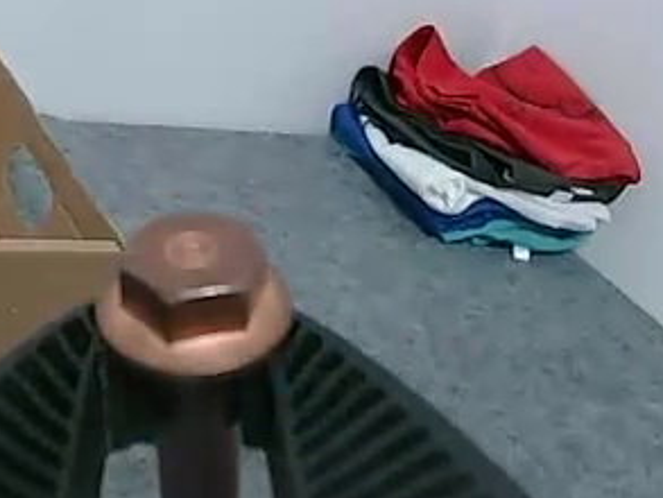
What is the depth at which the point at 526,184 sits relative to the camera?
0.724m

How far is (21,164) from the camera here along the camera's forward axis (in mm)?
473

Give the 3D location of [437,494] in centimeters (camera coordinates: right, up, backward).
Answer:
(0.9, -2.2, -9.5)

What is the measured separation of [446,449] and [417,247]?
0.592 metres

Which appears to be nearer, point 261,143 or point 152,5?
point 152,5

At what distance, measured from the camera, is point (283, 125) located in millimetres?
750

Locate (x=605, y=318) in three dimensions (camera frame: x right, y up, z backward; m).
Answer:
(0.187, -0.046, -0.729)

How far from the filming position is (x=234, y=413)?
0.123 m

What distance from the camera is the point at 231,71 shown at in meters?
0.688

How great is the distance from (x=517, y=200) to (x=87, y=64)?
308 mm

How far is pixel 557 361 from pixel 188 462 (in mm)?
541

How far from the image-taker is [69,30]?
0.590m

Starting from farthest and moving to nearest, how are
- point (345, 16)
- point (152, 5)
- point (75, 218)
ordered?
point (345, 16) > point (152, 5) > point (75, 218)

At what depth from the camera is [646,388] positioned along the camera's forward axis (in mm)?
666

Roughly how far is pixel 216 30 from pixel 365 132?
0.139 m

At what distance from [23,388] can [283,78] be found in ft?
2.063

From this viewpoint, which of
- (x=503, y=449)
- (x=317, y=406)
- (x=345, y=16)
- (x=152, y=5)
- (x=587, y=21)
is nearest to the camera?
(x=317, y=406)

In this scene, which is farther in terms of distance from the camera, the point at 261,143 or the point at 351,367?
the point at 261,143

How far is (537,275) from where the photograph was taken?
0.742m

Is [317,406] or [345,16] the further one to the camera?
[345,16]

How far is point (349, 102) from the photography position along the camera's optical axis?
2.491ft

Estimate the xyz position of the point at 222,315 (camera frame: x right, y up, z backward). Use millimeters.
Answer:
(-12, -8, -116)

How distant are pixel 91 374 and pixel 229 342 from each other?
0.052 feet
